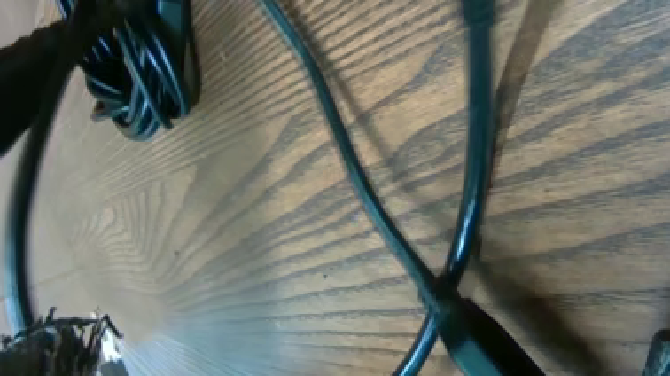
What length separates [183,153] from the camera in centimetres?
28.5

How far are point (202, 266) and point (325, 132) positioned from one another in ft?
0.626

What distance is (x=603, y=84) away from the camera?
0.091 meters

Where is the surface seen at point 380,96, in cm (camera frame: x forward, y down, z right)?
(14.1, -2.3, 1.1)

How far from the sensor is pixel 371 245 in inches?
6.78

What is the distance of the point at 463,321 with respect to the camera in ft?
0.444

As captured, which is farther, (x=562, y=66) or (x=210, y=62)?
(x=210, y=62)

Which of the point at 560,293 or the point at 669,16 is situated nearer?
the point at 669,16

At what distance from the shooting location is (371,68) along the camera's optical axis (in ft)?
0.457

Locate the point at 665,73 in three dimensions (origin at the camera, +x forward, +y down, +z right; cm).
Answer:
(8.2, -1.7, 5.0)

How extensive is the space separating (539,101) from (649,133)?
0.068 ft

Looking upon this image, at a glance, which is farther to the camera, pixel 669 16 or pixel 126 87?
pixel 126 87

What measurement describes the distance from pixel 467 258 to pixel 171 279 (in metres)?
0.315

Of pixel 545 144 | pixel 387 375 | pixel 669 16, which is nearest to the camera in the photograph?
pixel 669 16

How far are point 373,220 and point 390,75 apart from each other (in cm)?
4.6

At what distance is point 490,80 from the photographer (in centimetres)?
11.0

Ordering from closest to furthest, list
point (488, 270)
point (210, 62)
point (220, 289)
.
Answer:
point (488, 270) → point (210, 62) → point (220, 289)

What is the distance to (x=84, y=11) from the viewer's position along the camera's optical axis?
0.590 ft

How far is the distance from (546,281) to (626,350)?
0.77 inches

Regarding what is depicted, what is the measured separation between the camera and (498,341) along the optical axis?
13.2cm

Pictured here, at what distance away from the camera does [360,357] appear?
0.209 m

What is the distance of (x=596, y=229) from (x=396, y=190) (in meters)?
0.058

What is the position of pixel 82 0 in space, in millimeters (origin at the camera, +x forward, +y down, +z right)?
(182, -59, -79)
